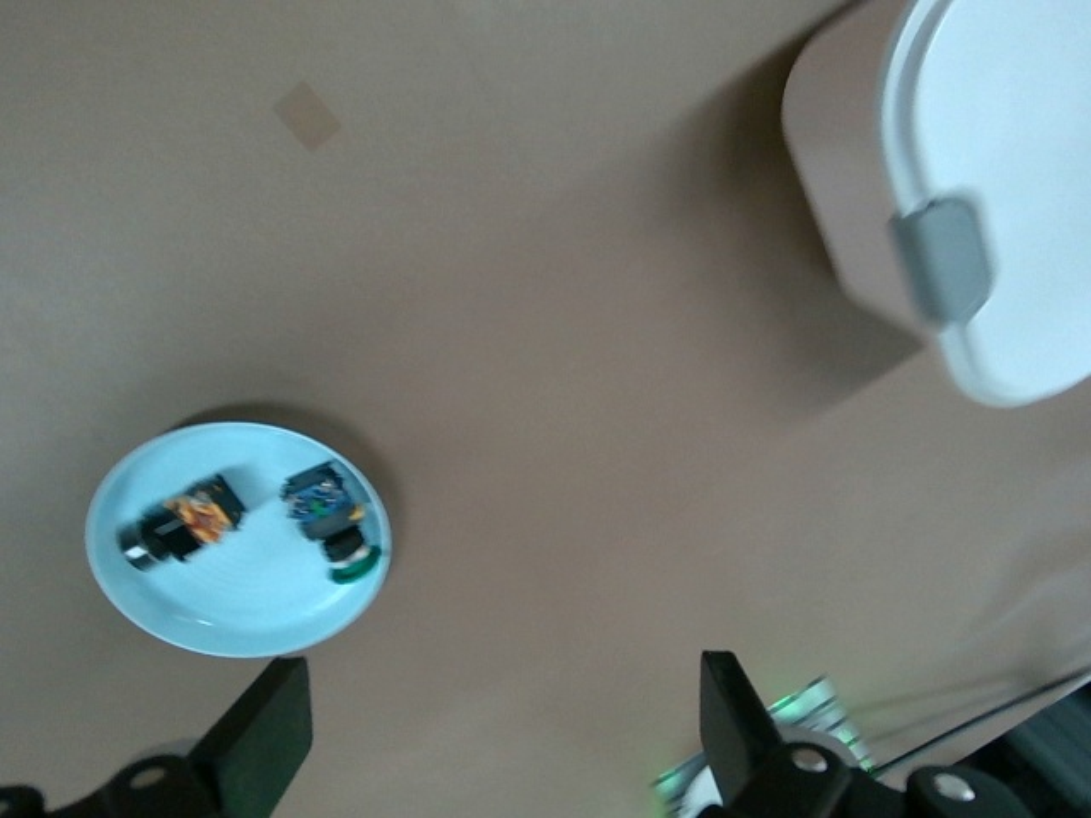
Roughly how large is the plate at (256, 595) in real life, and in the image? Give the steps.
Actual size ≈ 19.0 cm
Edges: (86, 540), (391, 540)
Size in the image = 391 - 86 = 305 px
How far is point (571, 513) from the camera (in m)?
0.508
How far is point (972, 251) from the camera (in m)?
0.311
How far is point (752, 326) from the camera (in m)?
0.477
